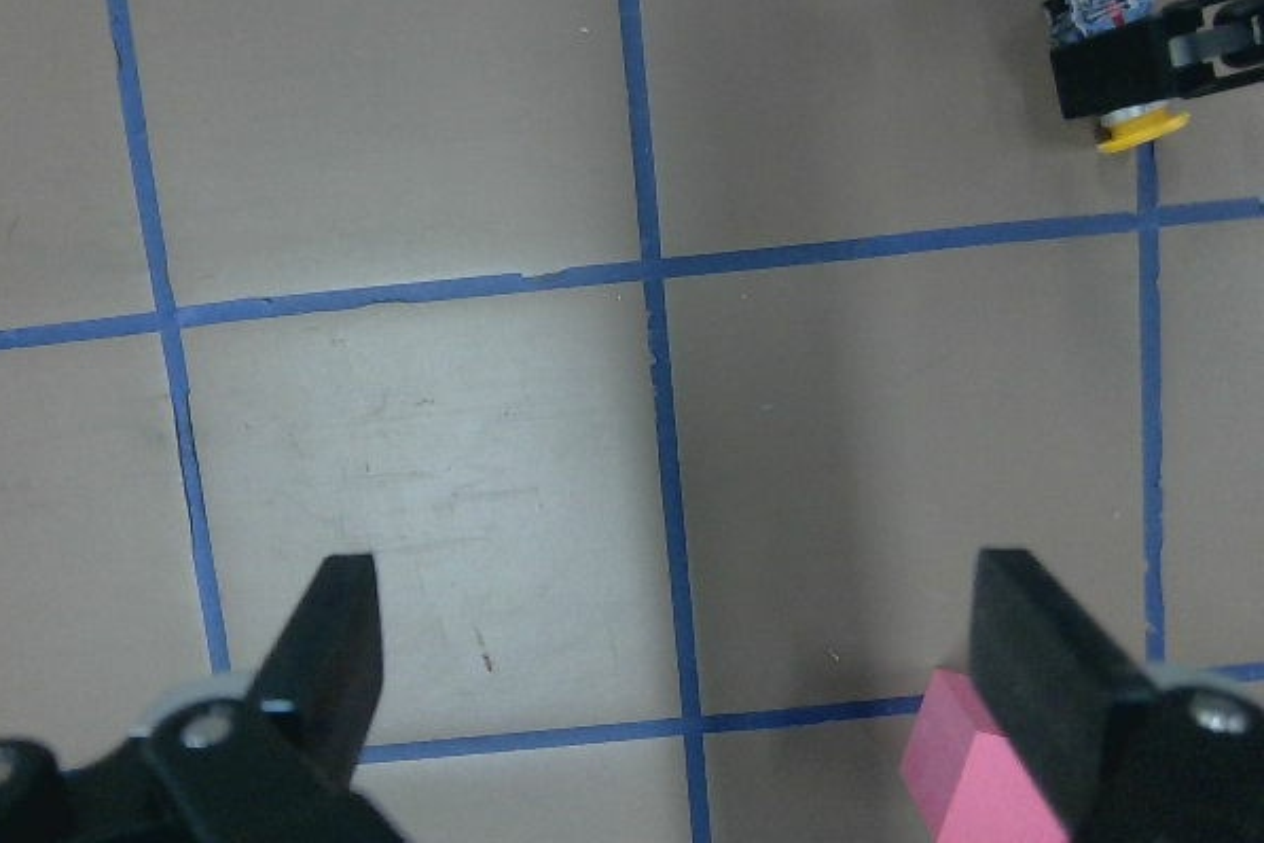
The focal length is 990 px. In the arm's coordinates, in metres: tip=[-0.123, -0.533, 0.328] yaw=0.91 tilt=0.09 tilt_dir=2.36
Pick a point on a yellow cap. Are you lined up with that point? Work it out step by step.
Yellow cap: at (1159, 123)
Where the gripper would land: (636, 333)
Gap right in the picture: about 0.232 m
Gap up in the picture: about 0.093 m
Picture right, in the arm's axes = (cos(yaw), sin(yaw)) = (cos(0.91), sin(0.91)) = (0.614, 0.790)
Picture up, in the arm's axes = (-sin(yaw), cos(yaw)) = (-0.790, 0.614)
Move = gap right * picture right + gap up * picture up = 0.232 * (0.614, 0.790) + 0.093 * (-0.790, 0.614) = (0.069, 0.240) m
New position = tip + move = (-0.123, -0.533) + (0.069, 0.240) = (-0.054, -0.293) m
Length of the move = sqrt(0.069^2 + 0.240^2) = 0.250 m
Lined up (within 0.02 m)? 0.250 >= 0.02, so no
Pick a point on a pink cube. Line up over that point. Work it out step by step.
Pink cube: at (970, 784)
Where the gripper would land: (636, 333)
Gap right in the picture: about 0.146 m
Gap up in the picture: about -0.199 m
Picture right, in the arm's axes = (cos(yaw), sin(yaw)) = (cos(0.91), sin(0.91)) = (0.614, 0.790)
Picture up, in the arm's axes = (-sin(yaw), cos(yaw)) = (-0.790, 0.614)
Move = gap right * picture right + gap up * picture up = 0.146 * (0.614, 0.790) + (-0.199) * (-0.790, 0.614) = (0.247, -0.007) m
New position = tip + move = (-0.123, -0.533) + (0.247, -0.007) = (0.124, -0.540) m
Length of the move = sqrt(0.247^2 + (-0.007)^2) = 0.247 m
Lined up before moving (within 0.02 m)? 0.247 >= 0.02, so no
